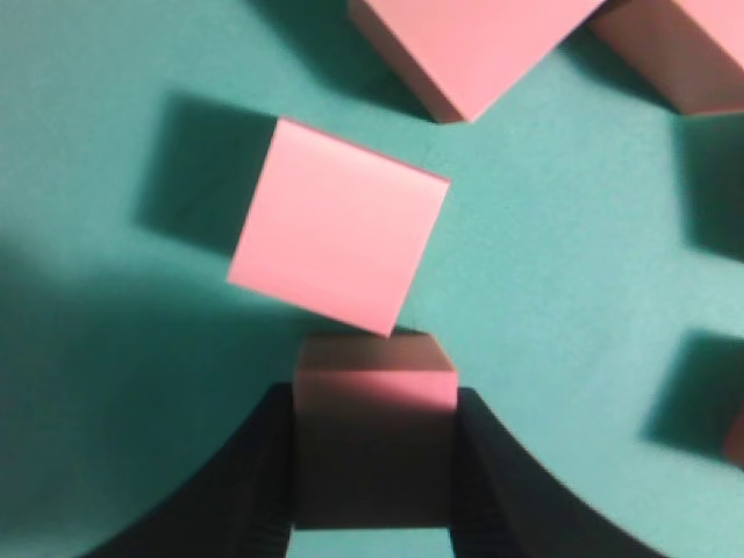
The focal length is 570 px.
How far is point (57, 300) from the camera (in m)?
0.128
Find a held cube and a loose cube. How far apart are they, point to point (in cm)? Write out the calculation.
Held cube: at (372, 430), depth ≈ 10.3 cm
Loose cube: at (338, 224), depth ≈ 9.7 cm
Offset across the image ≈ 3.7 cm
Depth offset = 10.3 − 9.7 = 0.6 cm
Straight-line distance = √(offset across the image² + depth offset²) = √(3.7² + 0.6²) = 3.7 cm
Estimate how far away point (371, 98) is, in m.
0.122
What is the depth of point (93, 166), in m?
0.122
